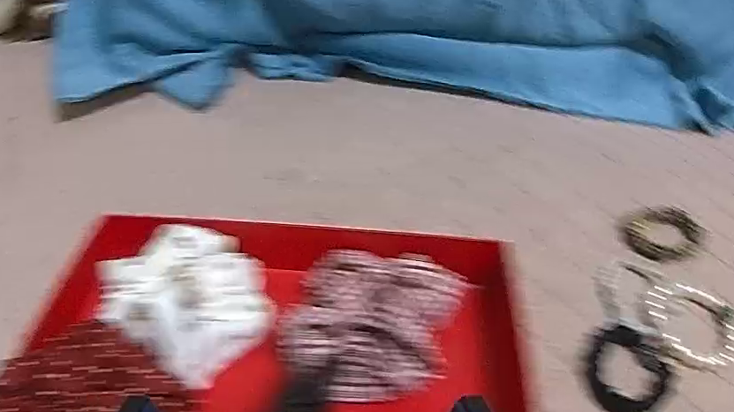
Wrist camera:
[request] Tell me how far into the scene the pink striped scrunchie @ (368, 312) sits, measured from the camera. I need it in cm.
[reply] around 25.3 centimeters
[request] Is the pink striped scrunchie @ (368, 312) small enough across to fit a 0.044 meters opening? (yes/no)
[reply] no
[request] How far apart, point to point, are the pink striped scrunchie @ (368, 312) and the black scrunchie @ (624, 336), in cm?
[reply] around 15.0 centimeters
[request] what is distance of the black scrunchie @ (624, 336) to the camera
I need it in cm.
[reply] around 26.6 centimeters
